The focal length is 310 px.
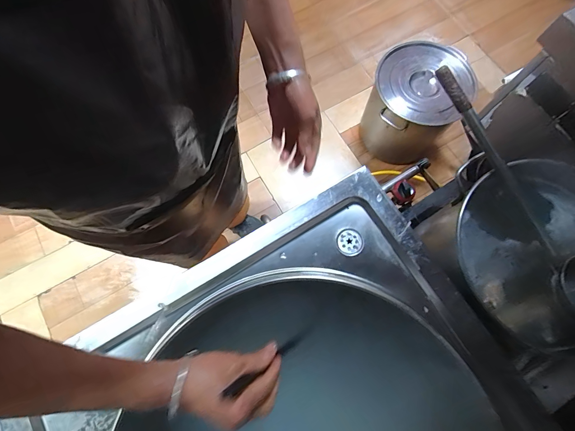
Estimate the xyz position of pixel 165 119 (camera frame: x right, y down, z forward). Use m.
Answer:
(-0.089, -0.070, 0.224)

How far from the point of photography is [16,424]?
0.43 metres

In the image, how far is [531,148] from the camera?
789mm

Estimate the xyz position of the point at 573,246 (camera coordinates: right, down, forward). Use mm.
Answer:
(615, 67, 660)

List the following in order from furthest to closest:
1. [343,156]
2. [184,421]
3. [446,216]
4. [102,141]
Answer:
[343,156], [446,216], [184,421], [102,141]

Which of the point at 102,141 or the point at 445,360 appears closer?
the point at 102,141

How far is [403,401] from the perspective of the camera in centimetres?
47.2

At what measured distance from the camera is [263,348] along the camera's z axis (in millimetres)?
384

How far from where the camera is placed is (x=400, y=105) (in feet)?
3.90

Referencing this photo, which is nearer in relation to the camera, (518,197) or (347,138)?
(518,197)

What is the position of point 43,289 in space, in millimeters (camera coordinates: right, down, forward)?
(-1028, 312, 1295)

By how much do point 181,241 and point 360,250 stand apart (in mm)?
447

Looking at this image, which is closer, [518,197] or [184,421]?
[184,421]

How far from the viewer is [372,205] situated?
523mm

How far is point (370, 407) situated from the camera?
1.630ft

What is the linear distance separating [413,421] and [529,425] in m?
0.15

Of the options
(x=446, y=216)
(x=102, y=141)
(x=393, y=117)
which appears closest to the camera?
(x=102, y=141)

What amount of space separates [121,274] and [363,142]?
1.28 m

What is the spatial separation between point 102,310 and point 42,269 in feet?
1.08

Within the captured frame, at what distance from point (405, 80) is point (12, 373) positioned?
4.446 ft

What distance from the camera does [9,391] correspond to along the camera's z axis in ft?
0.84

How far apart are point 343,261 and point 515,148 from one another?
676 millimetres

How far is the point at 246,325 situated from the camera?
0.44m
